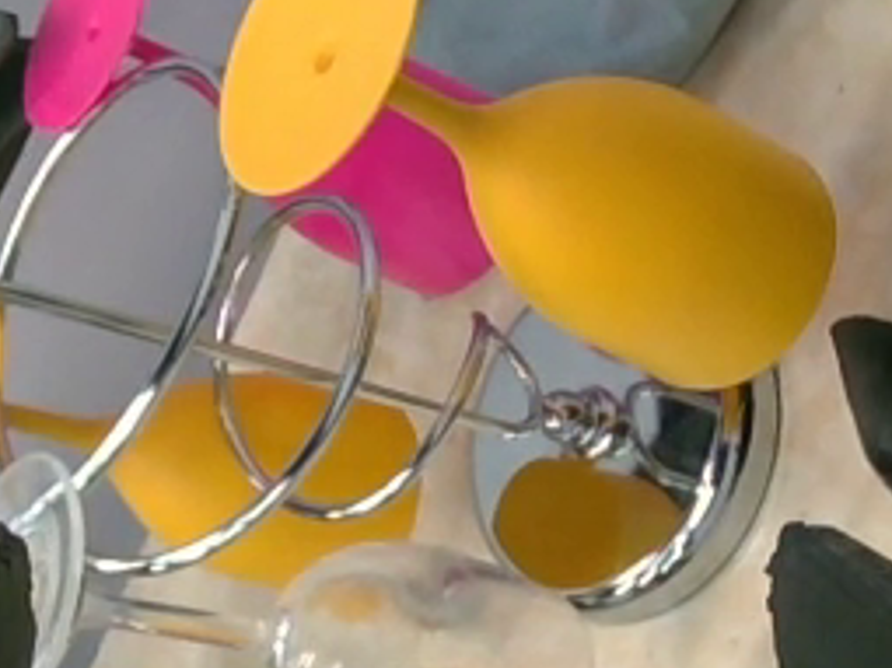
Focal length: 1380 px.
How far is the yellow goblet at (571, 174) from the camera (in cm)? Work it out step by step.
Physical size ≈ 18.1 cm
Edges: (251, 14), (820, 299)
Size in the image = √((820 - 251)² + (299 - 14)²) = 636 px
Depth = focal length · physical size / size in the image = 1380 · 18.1 / 636 = 39.3 cm
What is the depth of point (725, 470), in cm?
49.6
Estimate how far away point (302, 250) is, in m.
0.76
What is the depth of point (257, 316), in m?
0.78
